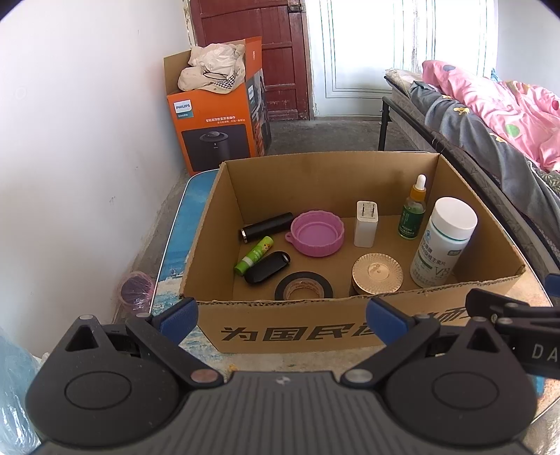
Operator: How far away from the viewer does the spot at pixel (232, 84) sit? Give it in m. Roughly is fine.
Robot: Around 1.04 m.
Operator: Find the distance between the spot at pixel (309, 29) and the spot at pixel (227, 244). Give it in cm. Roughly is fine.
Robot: Around 192 cm.
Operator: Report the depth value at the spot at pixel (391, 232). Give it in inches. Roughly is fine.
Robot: Around 15 in.
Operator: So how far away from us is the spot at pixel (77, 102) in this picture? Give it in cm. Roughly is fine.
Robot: Around 61 cm.
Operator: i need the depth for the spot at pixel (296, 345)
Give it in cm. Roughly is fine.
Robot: Around 24 cm.
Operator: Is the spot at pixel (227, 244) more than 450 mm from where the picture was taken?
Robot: No.
